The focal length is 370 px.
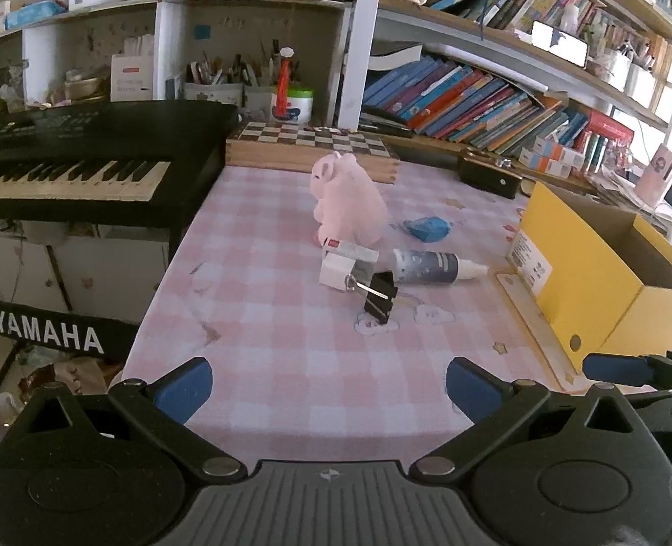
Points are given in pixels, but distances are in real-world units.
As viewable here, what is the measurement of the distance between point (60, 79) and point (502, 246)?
116.1 centimetres

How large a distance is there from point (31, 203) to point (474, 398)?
598mm

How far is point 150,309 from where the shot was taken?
294 millimetres

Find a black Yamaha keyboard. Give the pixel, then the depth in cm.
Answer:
(63, 174), 45.1 cm

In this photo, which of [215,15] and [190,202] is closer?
[190,202]

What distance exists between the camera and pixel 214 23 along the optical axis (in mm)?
760

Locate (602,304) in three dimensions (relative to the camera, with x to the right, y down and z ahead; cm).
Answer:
(25.7, 3.0, 28.3)

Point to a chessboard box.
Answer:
(312, 149)

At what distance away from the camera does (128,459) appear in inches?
2.16

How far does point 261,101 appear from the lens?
2.603 feet

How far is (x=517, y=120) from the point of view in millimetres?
766

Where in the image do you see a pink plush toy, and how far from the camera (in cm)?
[349,203], 38.1 cm

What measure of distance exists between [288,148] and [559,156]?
0.686 m

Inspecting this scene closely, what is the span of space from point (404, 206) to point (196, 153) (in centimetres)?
33.1

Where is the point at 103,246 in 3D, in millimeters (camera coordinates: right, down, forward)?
(-654, -75, 879)

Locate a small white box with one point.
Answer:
(341, 267)

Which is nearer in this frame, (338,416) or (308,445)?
(308,445)

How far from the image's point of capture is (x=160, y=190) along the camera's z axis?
444 mm

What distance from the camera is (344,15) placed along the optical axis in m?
0.606

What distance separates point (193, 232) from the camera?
0.400 m

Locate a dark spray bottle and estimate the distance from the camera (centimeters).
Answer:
(432, 268), 37.0 centimeters

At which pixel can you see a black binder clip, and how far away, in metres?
(380, 291), 0.316 metres

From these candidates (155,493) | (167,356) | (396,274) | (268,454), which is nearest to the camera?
(155,493)
